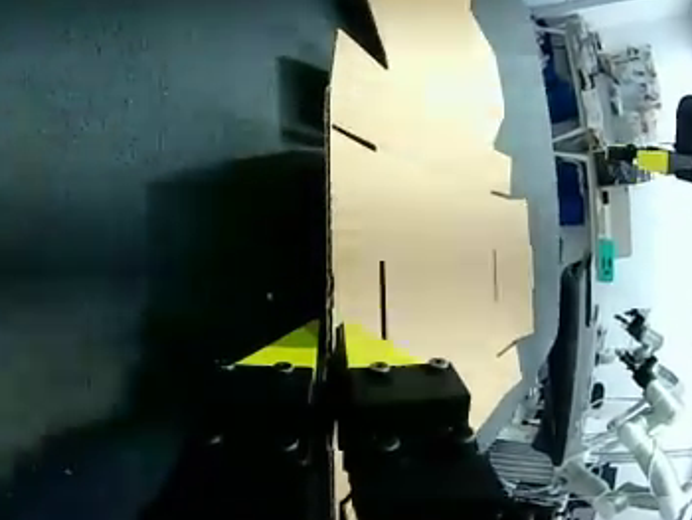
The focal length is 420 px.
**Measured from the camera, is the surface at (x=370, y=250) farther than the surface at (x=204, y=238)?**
Yes.

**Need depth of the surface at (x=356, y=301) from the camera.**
About 0.159 m from the camera.

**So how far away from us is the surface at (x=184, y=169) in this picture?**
0.105 m from the camera.

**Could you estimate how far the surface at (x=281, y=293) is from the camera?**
0.137 m from the camera.

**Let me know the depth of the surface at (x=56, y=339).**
Estimated at 0.078 m.

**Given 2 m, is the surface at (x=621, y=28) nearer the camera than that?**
No.

